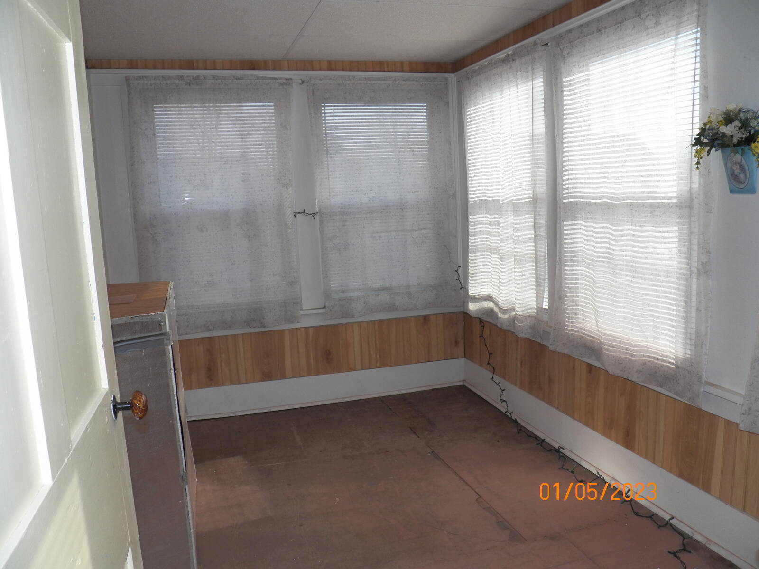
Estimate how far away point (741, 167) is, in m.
2.005
